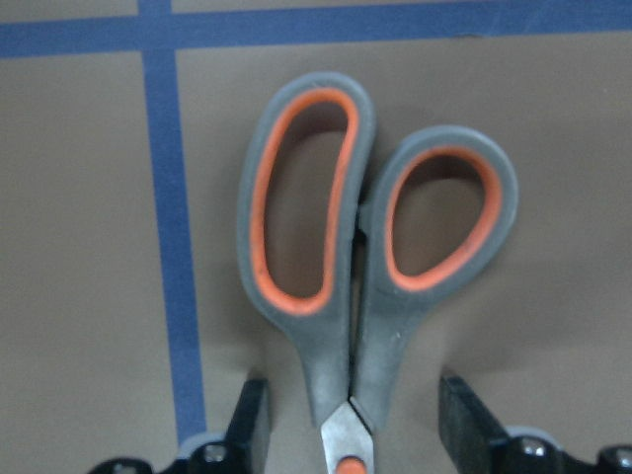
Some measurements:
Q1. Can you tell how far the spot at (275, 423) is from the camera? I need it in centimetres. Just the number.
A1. 15.2

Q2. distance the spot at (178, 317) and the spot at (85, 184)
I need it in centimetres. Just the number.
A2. 5.1

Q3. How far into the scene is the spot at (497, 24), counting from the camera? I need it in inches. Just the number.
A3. 5.2

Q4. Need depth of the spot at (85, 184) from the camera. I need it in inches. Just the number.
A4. 5.6

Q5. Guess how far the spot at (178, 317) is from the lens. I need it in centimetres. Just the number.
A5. 14.7

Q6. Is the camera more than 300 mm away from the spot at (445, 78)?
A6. no

